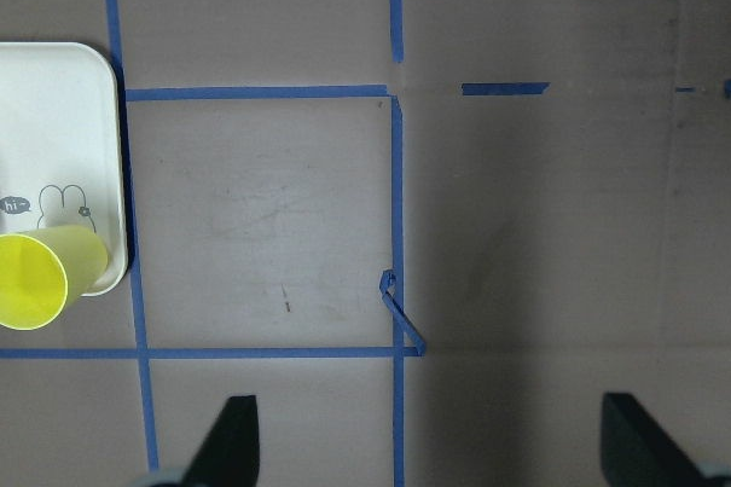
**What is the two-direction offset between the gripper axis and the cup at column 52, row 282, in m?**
Left 0.304 meters; down 0.048 meters

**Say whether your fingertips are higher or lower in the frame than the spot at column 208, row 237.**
Lower

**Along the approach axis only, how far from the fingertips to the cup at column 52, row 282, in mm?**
319 millimeters

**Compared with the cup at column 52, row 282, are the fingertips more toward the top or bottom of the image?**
Bottom

